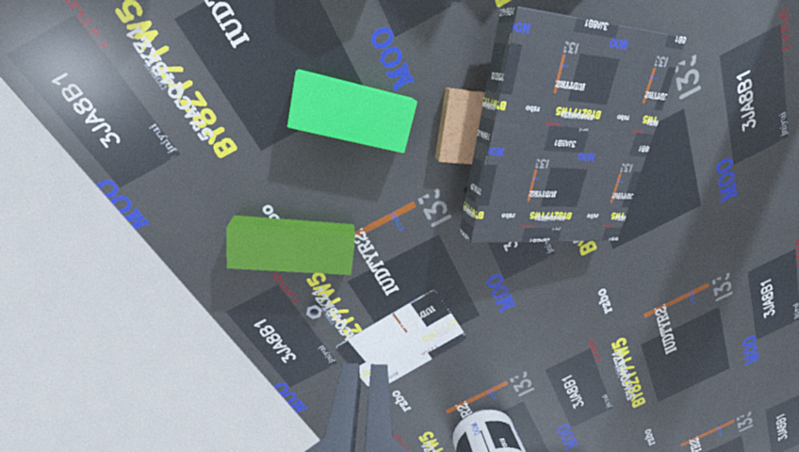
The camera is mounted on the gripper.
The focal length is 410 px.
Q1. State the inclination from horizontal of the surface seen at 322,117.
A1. about 0°

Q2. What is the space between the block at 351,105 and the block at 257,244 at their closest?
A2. about 0.06 meters

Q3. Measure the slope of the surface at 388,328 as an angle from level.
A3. about 0°

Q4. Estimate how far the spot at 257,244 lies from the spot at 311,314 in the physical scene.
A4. about 0.07 meters

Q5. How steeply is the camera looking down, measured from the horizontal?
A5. about 66°

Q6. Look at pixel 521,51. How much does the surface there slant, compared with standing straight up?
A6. about 82°

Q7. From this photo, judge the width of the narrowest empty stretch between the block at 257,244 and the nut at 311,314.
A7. about 0.03 meters

